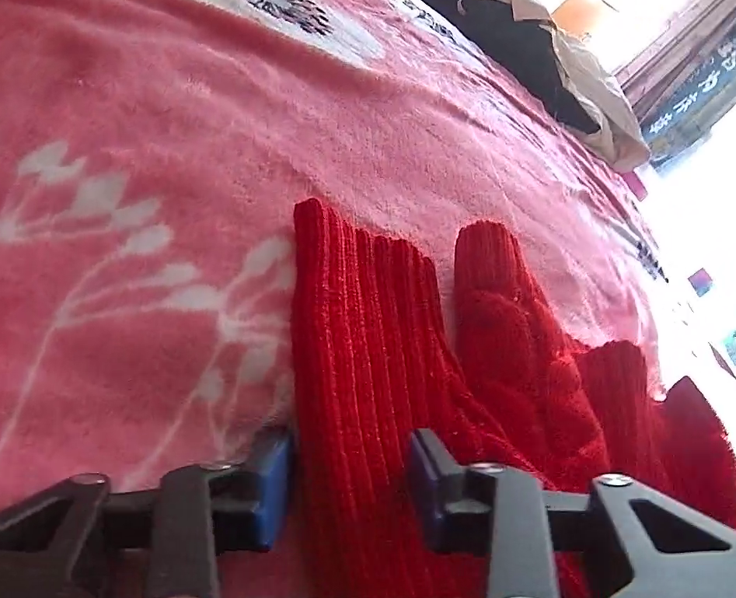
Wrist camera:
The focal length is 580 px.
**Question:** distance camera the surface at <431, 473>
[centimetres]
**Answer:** 11.1

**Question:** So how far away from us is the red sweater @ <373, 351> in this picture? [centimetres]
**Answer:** 17.6

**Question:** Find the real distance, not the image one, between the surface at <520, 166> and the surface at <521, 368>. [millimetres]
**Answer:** 344

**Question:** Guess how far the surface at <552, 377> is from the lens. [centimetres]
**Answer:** 21.3

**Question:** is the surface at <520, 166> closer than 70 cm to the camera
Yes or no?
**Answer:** Yes

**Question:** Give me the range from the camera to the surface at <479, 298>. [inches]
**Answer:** 9.2

